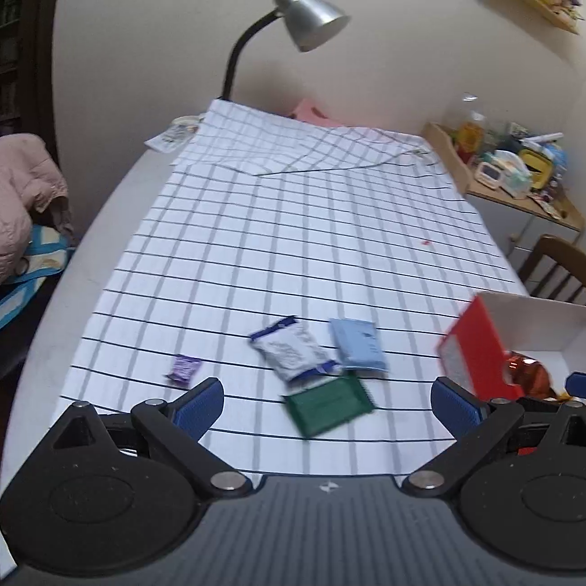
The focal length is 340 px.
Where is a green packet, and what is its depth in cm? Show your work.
Pixel: (317, 409)
Edge pixels: (320, 384), (338, 425)
Span in pixels = sqrt((338 - 320)^2 + (425 - 384)^2) = 45 px
Actual span ≈ 4.7 cm
Distance = focal length * actual span / span in pixels = 340 * 4.7 / 45 = 35.5 cm
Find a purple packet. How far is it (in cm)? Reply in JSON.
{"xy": [185, 369], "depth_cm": 32.5}
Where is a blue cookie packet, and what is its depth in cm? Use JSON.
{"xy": [354, 336], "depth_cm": 40.0}
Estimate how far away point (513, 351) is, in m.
0.465
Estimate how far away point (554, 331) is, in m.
0.451
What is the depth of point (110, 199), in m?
0.491
